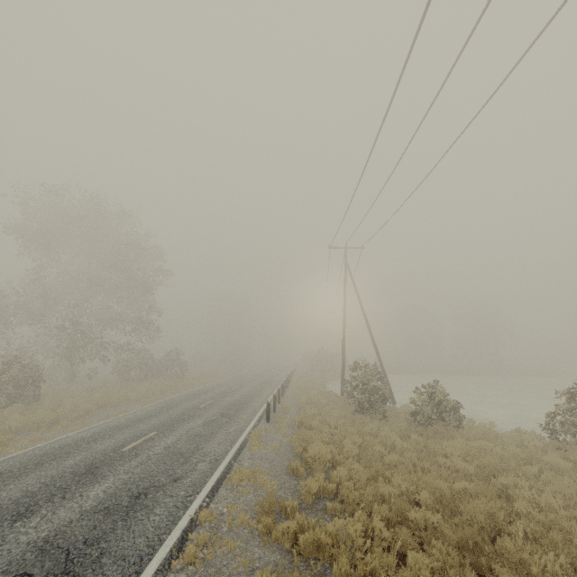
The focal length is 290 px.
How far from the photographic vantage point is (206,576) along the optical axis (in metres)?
4.79

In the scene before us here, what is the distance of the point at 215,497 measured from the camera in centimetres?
725

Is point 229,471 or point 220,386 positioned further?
point 220,386

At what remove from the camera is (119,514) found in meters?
6.14

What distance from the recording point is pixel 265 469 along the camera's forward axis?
906cm

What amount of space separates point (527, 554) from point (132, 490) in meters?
8.23

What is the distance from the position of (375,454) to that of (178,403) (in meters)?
13.4

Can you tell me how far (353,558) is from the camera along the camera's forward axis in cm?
523

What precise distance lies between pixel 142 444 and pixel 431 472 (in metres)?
9.70

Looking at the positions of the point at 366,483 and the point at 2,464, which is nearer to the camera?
the point at 366,483

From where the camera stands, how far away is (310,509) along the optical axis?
6805 mm

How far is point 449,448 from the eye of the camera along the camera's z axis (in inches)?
397

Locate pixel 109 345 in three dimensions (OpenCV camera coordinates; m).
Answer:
(-17.41, 5.57, 28.06)

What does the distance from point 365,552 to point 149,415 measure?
13.1 metres

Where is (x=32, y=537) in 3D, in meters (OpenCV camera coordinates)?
(-4.70, 4.59, 5.31)

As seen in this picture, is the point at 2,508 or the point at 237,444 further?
the point at 237,444

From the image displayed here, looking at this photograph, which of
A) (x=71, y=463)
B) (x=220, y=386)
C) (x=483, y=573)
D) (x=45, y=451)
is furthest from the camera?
(x=220, y=386)

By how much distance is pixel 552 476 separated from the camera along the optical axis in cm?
890

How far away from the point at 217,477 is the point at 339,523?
166 inches

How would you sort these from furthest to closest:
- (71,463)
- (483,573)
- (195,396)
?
(195,396) > (71,463) > (483,573)

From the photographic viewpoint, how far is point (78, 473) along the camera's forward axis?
7969 mm

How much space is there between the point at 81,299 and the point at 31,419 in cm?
1654
